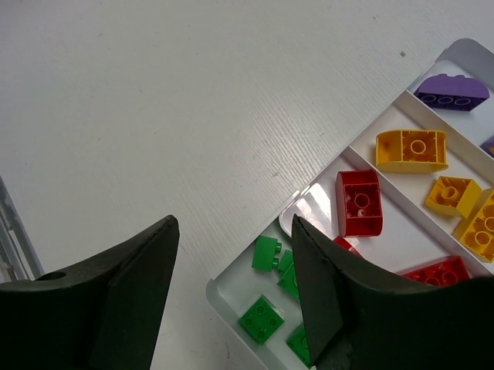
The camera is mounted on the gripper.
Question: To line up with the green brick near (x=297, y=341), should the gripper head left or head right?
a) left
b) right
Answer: b

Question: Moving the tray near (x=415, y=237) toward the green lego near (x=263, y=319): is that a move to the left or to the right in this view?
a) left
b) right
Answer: a

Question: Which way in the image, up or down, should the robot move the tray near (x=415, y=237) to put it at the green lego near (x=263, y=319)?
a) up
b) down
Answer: b

